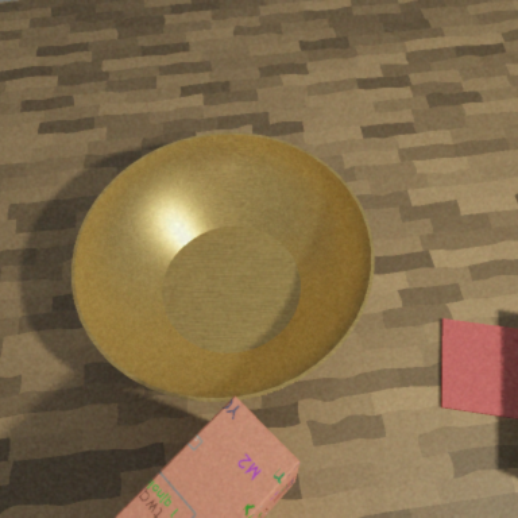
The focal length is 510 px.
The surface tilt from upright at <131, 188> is 24 degrees.
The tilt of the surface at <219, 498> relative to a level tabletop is 0 degrees.
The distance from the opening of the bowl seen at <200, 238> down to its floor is 2 in.
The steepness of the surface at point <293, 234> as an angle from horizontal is 41 degrees.
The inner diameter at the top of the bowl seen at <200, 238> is 7 in.
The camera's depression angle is 63 degrees.
